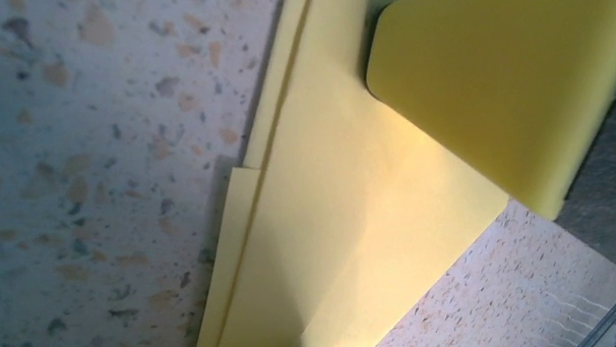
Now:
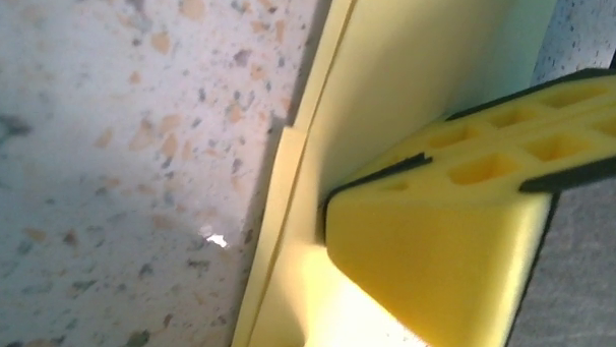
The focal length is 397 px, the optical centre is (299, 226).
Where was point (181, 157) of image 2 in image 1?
[94, 201]
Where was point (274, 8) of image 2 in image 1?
[207, 28]
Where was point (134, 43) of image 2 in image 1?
[20, 76]
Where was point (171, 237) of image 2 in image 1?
[87, 288]
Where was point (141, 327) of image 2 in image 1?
out of view
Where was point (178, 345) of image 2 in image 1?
out of view
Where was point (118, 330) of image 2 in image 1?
out of view
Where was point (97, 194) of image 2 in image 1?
out of view
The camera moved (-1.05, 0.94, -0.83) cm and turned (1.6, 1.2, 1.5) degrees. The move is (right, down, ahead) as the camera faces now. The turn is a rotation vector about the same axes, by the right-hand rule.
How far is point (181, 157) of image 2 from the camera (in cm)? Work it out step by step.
In image 1: (94, 201)
Lens distortion: small
Corrected for the turn = (94, 201) rotated by (-1.6, -1.2, -1.5) degrees = (83, 217)
Parallax in x = 83 − 181 = -98 px
Pixels from centre = 83 − 299 = -216 px
Depth = (focal length × move right − pixels from centre × move ahead) / parallax = (397 × (-1.05) − (-216) × (-0.83)) / (-98) = (-416.85 − 179.28) / (-98) = -596.13 / (-98) = 6.1 cm
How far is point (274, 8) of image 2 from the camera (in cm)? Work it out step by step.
In image 1: (207, 28)
Lens distortion: small
Corrected for the turn = (207, 28) rotated by (-1.6, -1.2, -1.5) degrees = (195, 43)
Parallax in x = 195 − 274 = -79 px
Pixels from centre = 195 − 299 = -104 px
Depth = (focal length × move right − pixels from centre × move ahead) / parallax = (397 × (-1.05) − (-104) × (-0.83)) / (-79) = (-416.85 − 86.32) / (-79) = -503.17 / (-79) = 6.4 cm
